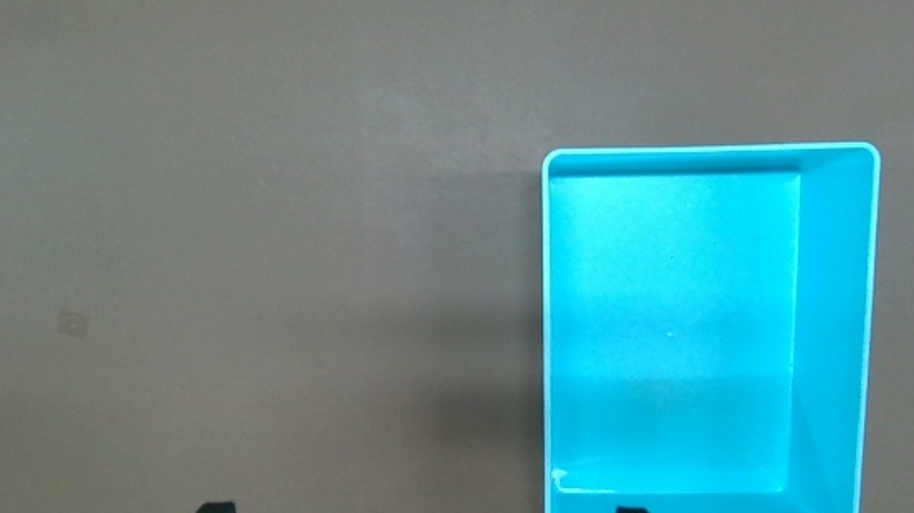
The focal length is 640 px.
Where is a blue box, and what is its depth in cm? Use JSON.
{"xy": [711, 270], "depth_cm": 56.5}
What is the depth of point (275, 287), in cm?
58.7
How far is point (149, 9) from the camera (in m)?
0.560
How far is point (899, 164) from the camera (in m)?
0.547
